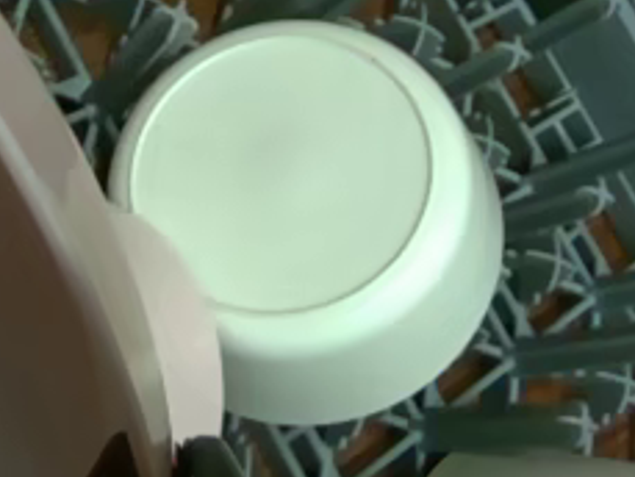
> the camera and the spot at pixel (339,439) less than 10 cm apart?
no
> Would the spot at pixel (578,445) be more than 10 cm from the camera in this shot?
yes
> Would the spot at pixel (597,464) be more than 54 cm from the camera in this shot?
no
